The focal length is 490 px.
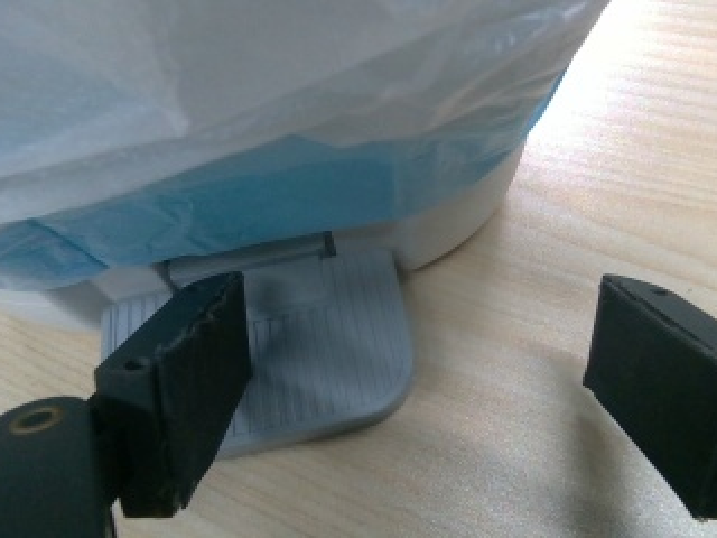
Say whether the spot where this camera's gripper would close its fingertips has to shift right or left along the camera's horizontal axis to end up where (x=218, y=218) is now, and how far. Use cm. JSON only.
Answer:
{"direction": "left", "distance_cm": 3.5}

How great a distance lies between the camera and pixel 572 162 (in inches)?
5.76

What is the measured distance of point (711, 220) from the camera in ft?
0.427

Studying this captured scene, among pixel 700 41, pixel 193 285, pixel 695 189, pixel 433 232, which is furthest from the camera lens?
pixel 700 41

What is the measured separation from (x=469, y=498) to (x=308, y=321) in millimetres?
50

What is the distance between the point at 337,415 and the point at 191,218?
0.158 feet

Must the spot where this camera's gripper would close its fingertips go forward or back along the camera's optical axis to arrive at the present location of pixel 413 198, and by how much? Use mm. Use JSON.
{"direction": "back", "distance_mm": 18}

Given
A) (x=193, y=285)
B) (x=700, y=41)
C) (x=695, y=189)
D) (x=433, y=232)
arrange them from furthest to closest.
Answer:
(x=700, y=41) > (x=695, y=189) > (x=433, y=232) > (x=193, y=285)

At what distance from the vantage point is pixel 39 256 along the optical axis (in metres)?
0.084

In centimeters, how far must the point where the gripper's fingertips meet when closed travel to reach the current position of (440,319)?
1.4

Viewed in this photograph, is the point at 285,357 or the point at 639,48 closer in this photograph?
the point at 285,357

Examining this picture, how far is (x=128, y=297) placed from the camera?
104mm

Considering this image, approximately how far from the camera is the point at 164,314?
0.250 ft

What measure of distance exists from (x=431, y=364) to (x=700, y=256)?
78 mm

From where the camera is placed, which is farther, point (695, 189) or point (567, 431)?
point (695, 189)

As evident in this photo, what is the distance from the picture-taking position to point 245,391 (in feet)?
0.311

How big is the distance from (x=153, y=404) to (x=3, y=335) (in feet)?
0.324

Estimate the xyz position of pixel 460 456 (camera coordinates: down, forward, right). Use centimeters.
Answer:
(4.0, 10.4, 2.2)

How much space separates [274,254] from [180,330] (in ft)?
0.120

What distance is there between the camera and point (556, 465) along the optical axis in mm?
101

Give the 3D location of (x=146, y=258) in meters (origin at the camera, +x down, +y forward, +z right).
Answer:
(-0.002, 0.086, -0.037)

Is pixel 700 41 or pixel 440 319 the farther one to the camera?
pixel 700 41

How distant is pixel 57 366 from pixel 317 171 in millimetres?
97

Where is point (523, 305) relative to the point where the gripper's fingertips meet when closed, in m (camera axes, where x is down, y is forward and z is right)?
(0.003, 0.010, 0.029)

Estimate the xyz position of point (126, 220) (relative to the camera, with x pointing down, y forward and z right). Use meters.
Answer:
(-0.007, 0.074, -0.035)

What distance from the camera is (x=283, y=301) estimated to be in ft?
0.339

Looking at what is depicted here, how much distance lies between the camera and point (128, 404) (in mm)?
61
